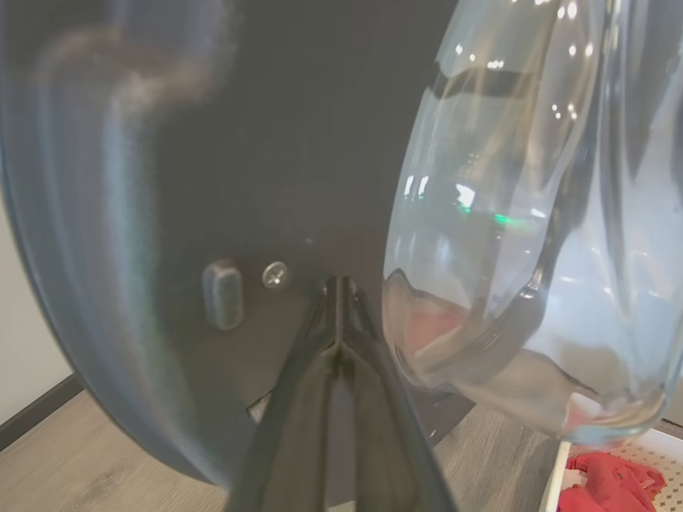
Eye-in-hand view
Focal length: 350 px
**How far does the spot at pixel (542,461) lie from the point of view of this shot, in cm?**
It's 52.0 cm away.

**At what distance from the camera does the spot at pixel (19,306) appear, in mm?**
That's 652 mm.

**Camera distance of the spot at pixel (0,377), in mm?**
Close to 650 mm.

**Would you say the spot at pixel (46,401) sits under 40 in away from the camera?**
Yes.

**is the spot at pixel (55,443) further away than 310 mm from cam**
Yes.

